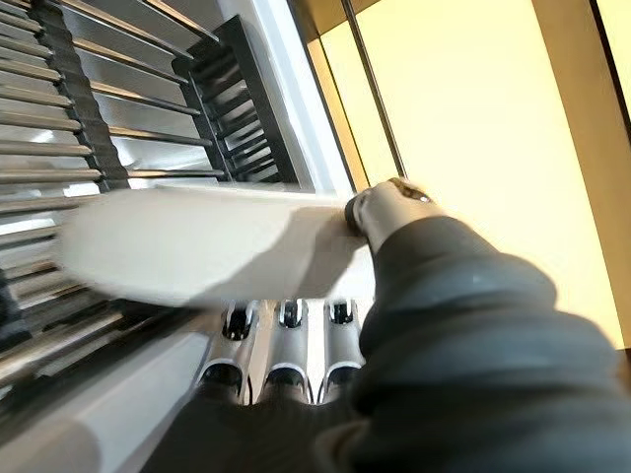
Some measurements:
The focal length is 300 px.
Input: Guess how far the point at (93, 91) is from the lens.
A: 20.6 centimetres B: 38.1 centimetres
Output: A
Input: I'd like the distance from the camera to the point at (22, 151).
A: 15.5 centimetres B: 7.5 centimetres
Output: A
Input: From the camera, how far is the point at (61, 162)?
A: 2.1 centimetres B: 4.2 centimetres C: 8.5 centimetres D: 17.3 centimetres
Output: D
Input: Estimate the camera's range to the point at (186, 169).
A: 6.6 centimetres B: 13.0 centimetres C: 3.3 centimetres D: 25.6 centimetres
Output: D
